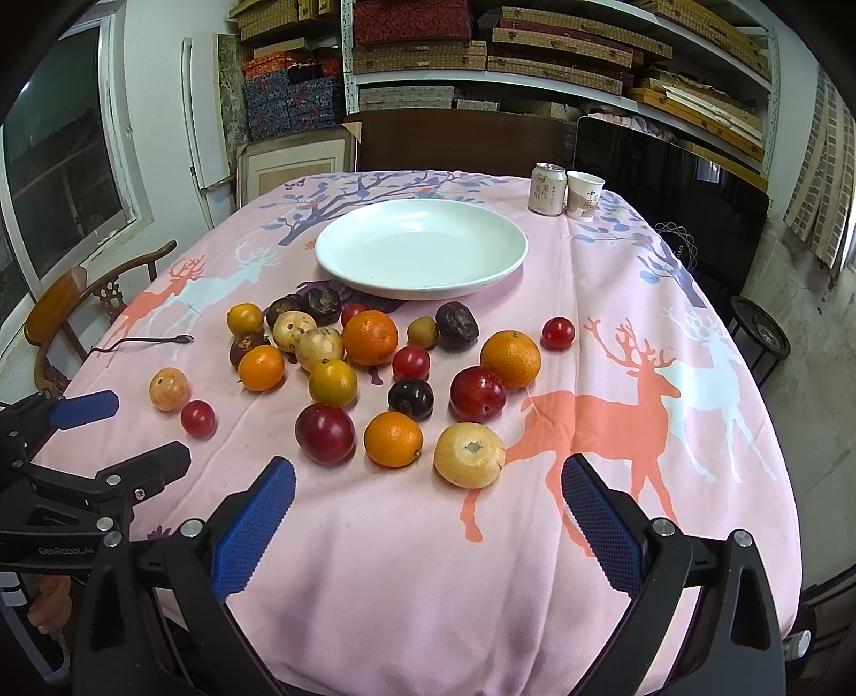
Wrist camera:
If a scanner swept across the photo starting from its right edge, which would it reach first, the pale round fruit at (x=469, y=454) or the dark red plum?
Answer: the pale round fruit
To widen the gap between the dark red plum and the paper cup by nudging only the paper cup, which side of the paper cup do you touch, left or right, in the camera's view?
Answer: left
